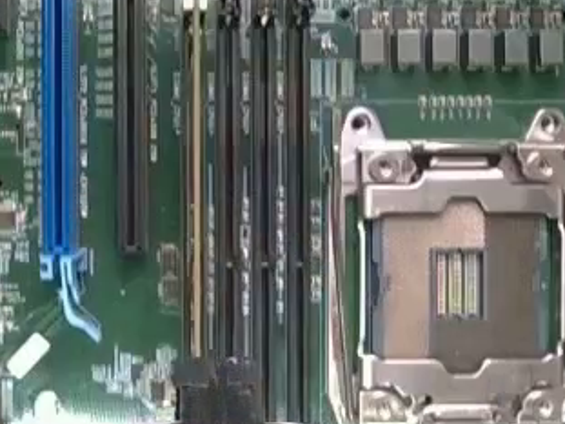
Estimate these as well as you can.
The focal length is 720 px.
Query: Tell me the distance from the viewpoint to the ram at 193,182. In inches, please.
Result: 8.2 inches
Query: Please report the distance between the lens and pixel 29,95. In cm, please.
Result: 20.0 centimeters
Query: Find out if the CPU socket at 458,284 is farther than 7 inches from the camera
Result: Yes
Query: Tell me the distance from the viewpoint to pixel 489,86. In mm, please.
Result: 218 millimeters
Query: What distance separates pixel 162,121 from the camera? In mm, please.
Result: 206 millimeters
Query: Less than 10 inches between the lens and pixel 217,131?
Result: Yes
